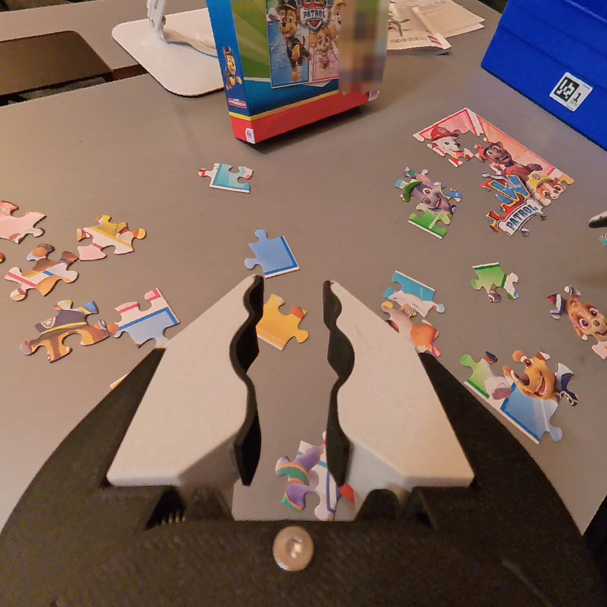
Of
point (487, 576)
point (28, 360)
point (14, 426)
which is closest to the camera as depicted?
point (487, 576)

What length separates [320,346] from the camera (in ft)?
0.843

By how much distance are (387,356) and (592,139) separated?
1.885 feet

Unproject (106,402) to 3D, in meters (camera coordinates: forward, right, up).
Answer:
(0.078, -0.046, -0.024)

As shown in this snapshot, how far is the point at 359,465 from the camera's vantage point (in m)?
0.069

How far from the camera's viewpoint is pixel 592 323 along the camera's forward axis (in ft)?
1.016

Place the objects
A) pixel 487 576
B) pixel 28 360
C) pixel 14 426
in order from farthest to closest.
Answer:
pixel 28 360
pixel 14 426
pixel 487 576

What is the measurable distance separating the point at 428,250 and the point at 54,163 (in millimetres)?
352

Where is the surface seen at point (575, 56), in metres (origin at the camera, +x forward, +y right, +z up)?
(0.444, 0.341, 0.306)

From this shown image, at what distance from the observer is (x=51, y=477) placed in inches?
2.41

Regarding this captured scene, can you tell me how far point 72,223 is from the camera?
280mm

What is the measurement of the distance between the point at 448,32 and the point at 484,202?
39.5cm

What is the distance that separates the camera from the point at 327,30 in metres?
0.337

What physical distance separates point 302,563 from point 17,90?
0.492 metres

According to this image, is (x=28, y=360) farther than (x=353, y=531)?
Yes

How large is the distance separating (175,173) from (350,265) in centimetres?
18.8

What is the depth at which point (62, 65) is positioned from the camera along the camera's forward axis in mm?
384

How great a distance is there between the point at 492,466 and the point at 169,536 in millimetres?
59

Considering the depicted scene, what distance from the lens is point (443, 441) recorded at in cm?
7.0

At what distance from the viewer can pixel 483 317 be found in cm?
29.5

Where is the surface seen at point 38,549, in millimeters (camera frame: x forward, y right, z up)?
(51, -42, -39)
